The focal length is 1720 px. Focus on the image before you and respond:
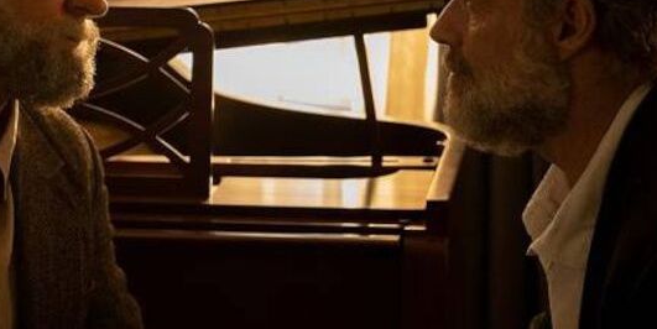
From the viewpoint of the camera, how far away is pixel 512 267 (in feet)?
14.0

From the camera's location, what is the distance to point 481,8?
1880mm

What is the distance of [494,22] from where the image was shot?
1.87 m

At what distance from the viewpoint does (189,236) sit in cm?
255

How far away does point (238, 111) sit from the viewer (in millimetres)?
3434

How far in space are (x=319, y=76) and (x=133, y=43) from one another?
164cm

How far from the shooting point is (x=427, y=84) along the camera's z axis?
4.52 metres

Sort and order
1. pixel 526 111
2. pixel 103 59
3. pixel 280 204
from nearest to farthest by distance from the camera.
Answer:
pixel 526 111, pixel 280 204, pixel 103 59

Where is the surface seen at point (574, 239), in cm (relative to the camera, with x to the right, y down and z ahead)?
(25, 8, 180)

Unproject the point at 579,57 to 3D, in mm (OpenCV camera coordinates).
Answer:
(264, -113, 1827)

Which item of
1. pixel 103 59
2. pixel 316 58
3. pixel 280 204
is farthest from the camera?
pixel 316 58

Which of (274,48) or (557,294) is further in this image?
(274,48)

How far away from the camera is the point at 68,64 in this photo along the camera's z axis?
2.11 metres

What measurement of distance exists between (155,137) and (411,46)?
2.09 m

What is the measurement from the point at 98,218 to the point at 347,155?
3.87ft

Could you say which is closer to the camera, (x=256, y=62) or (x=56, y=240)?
(x=56, y=240)

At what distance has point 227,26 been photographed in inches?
116

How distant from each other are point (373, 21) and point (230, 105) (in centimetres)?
58

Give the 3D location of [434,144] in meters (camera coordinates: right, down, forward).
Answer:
(0.20, -0.04, 3.34)

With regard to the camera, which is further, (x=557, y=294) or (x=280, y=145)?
(x=280, y=145)

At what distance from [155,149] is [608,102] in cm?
102

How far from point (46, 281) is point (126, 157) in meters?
0.69

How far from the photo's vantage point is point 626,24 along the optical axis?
1787 mm
